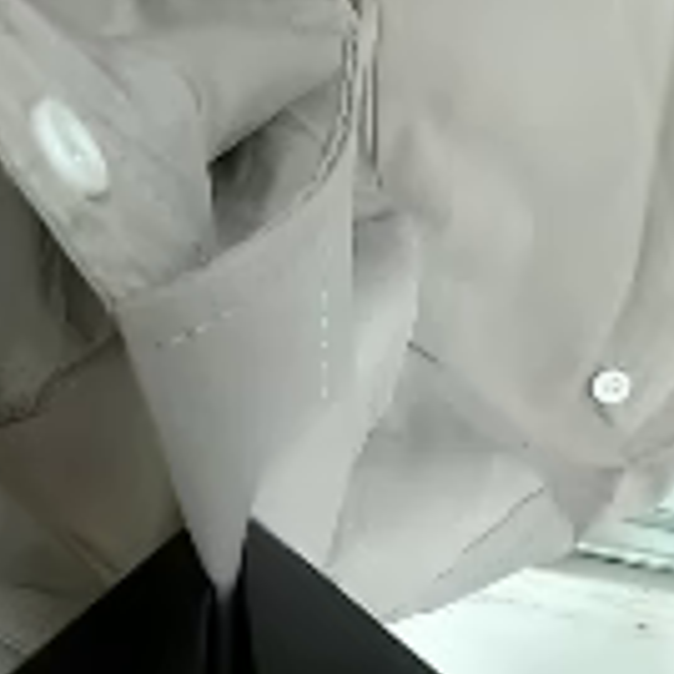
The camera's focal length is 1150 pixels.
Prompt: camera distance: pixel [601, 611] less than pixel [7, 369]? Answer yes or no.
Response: no

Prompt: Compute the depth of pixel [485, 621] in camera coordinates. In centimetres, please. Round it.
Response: 44 cm

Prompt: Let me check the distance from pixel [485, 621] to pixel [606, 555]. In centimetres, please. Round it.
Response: 5 cm

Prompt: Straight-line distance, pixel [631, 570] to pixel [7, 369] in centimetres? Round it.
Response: 24 cm

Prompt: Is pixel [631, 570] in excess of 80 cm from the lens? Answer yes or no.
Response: no

